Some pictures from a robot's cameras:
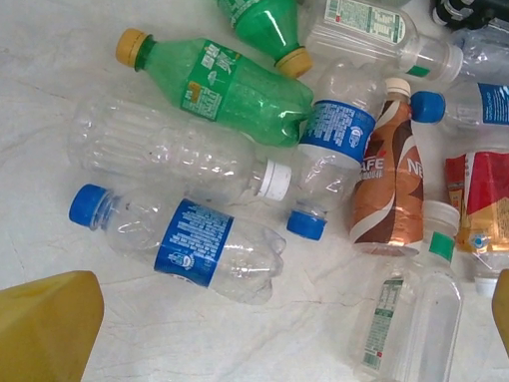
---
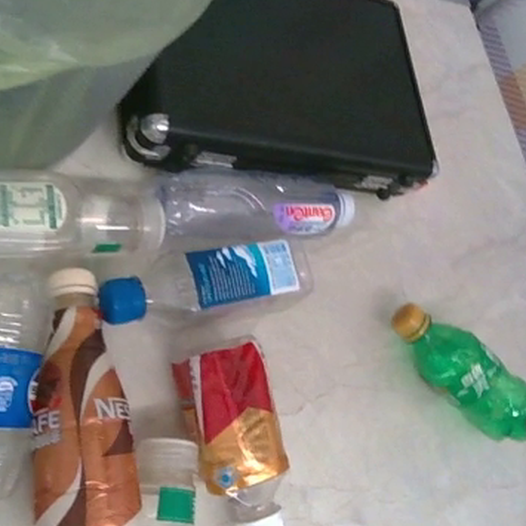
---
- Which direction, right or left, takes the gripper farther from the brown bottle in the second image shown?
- right
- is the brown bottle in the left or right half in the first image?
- right
